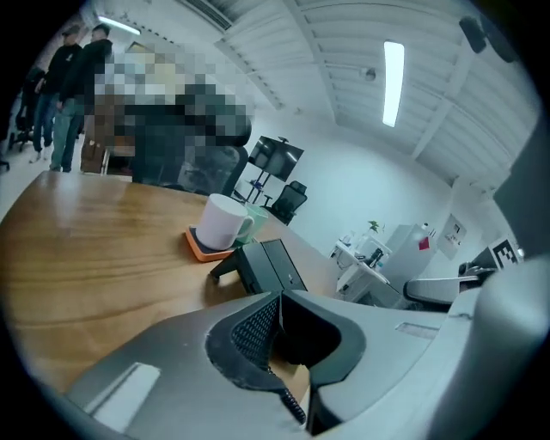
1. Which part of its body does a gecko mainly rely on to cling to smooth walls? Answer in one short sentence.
A gecko clings to smooth walls with its toe pads.
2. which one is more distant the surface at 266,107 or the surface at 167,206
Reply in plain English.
Between the surface at 266,107 and the surface at 167,206, the one lying at greater depth is the surface at 266,107.
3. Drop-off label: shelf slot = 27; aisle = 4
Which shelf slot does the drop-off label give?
The label gives shelf slot 27.
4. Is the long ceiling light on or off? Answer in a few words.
It is on.
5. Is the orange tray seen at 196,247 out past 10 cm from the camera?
Yes.
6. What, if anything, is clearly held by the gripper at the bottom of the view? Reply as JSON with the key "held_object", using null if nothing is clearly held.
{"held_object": null}
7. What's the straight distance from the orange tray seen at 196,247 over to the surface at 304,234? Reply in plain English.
Between the orange tray seen at 196,247 and the surface at 304,234, the distance is 213.4 cm.
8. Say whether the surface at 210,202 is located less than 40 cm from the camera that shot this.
Yes.
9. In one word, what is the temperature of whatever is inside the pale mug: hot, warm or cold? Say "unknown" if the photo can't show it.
Unknown
